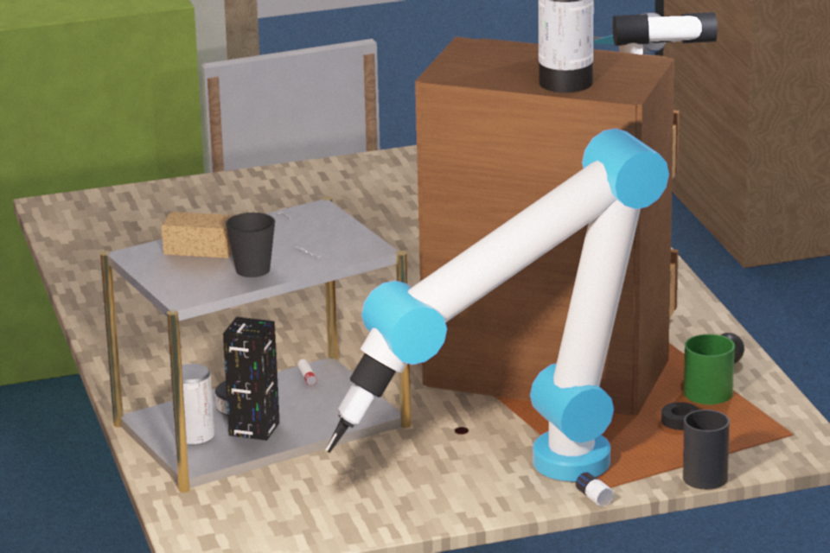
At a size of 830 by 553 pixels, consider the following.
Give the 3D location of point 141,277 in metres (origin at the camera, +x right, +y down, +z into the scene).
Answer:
(-0.441, 0.002, 4.538)

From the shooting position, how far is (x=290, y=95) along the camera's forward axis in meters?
6.586

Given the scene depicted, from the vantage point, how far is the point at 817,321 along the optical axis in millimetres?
7122

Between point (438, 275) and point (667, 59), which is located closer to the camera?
point (438, 275)

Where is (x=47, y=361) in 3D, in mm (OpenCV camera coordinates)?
(-900, 209, 6911)

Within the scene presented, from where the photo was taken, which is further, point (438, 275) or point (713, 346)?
point (713, 346)

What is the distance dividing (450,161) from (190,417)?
603 millimetres

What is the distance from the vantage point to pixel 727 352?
4747 mm

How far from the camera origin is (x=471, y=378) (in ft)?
15.814

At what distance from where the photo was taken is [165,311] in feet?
14.592

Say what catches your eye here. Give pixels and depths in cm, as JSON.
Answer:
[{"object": "box", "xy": [251, 378], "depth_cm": 462.2}, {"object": "can", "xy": [197, 403], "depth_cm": 462.3}]

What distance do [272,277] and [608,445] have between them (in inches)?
24.04

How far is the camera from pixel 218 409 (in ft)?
15.605

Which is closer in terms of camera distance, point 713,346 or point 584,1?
point 584,1

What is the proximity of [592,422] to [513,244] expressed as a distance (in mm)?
353

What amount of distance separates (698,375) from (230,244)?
2.750 feet

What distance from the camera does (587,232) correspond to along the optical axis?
14.622ft

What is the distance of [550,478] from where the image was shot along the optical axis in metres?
4.568
